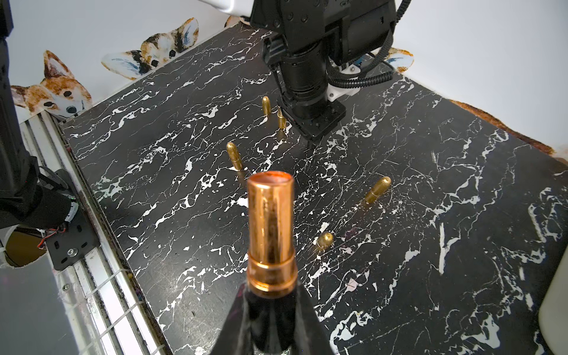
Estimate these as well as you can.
what depth is point (297,148) at
A. 72.8 centimetres
B. 42.1 centimetres
Answer:
B. 42.1 centimetres
which one is more distant point (210,42) or point (277,335)
A. point (277,335)
B. point (210,42)
Answer:
B. point (210,42)
Compute the depth of point (169,124) in camera coordinates.
A. 46.6 centimetres
B. 27.2 centimetres
Answer:
A. 46.6 centimetres
Depth estimate for point (42,310), please.
A. 16.7 centimetres
B. 31.6 centimetres
Answer:
B. 31.6 centimetres
what depth is point (440,284) at
A. 102.5 centimetres
B. 55.8 centimetres
C. 30.4 centimetres
Answer:
C. 30.4 centimetres
depth from camera for point (510,184)
A. 63.9 centimetres
B. 36.4 centimetres
C. 20.7 centimetres
Answer:
B. 36.4 centimetres
Please give distance of point (210,42) from point (42,310).
A. 66.5 centimetres
B. 136.4 centimetres
Answer:
A. 66.5 centimetres
